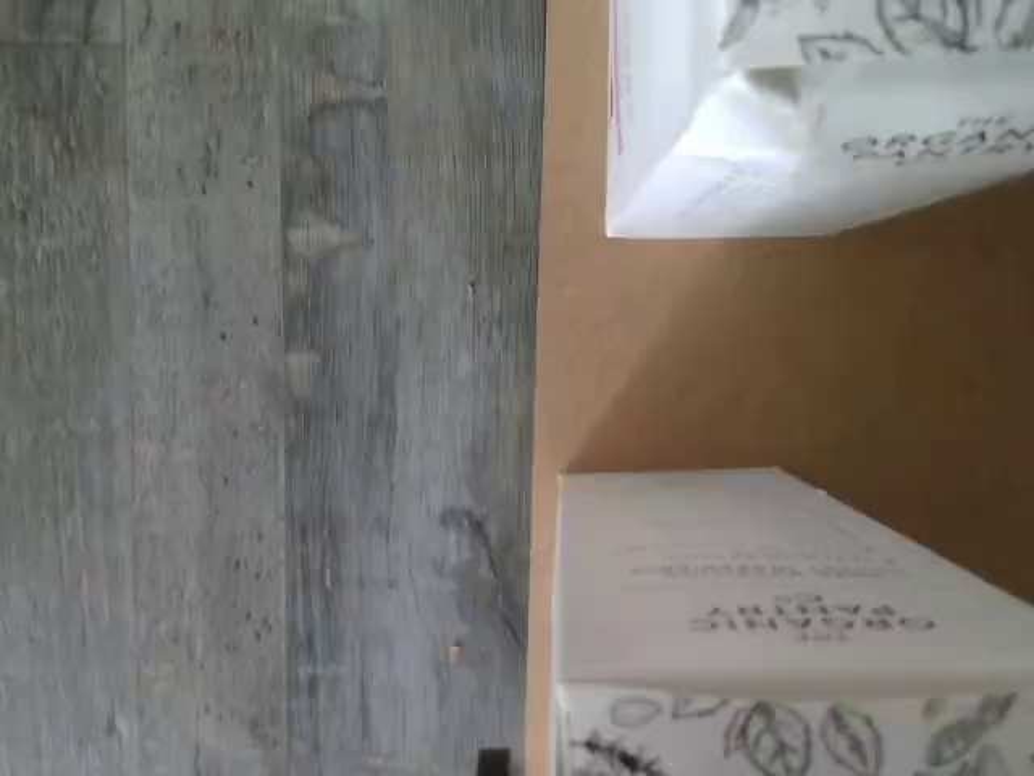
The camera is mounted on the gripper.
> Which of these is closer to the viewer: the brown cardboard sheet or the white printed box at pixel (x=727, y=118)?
the white printed box
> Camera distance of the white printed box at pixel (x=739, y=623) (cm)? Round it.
13 centimetres
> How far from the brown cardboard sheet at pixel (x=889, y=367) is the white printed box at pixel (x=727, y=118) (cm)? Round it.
18 centimetres
